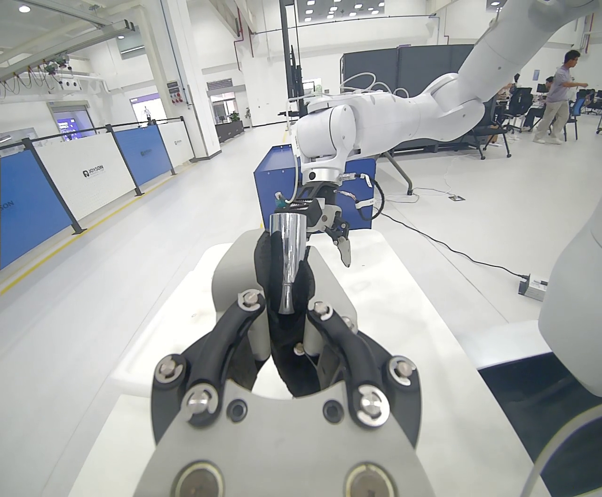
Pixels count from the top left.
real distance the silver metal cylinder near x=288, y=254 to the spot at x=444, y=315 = 1.39 m
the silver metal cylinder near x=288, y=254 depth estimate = 0.11 m
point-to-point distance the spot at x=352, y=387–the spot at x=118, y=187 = 4.58 m
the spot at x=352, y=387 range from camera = 0.06 m
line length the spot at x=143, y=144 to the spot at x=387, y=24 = 6.18 m
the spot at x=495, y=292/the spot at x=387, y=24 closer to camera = the spot at x=495, y=292
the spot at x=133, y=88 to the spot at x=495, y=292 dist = 7.34 m
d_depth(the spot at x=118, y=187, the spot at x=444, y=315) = 2.38 m
